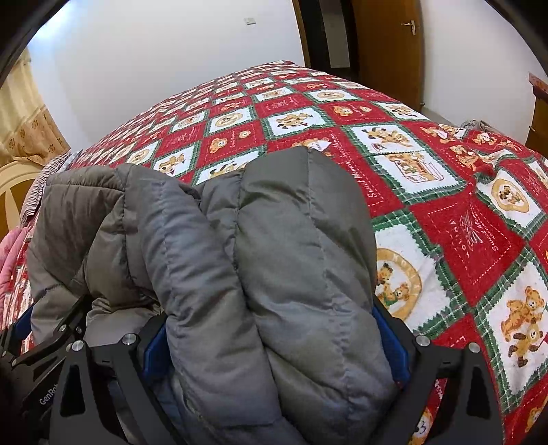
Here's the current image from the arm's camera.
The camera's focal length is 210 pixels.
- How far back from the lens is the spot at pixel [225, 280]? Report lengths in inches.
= 3.0
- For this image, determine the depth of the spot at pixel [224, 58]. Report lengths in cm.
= 136.3
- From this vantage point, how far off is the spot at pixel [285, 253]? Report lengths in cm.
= 7.9
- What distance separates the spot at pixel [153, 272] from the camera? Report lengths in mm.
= 74
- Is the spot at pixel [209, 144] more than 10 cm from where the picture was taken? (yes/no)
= Yes
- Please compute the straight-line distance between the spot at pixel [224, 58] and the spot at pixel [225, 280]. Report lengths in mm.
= 2110
